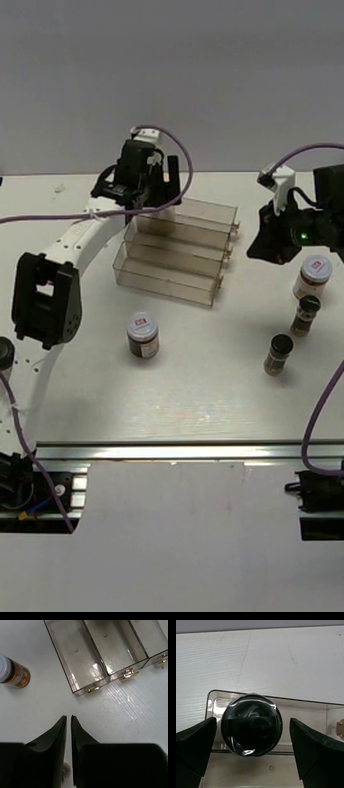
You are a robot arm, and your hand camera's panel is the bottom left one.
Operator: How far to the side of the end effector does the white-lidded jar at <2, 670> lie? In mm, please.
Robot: left: 145 millimeters
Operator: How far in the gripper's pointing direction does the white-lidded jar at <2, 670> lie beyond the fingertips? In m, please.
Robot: 0.154 meters
